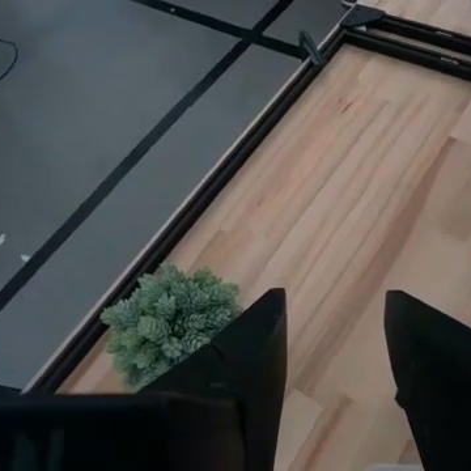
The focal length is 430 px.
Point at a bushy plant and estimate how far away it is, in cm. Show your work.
Pixel: (179, 308)
Endpoints: (112, 353), (219, 278)
Apparent span = √((219 - 112)² + (353 - 278)²) = 131 px
Physical span ≈ 13.4 cm
Depth = focal length × physical span / apparent span = 430 × 13.4 / 131 = 44.0 cm
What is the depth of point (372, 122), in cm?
68.2
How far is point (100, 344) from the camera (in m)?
0.55
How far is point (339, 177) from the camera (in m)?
0.64
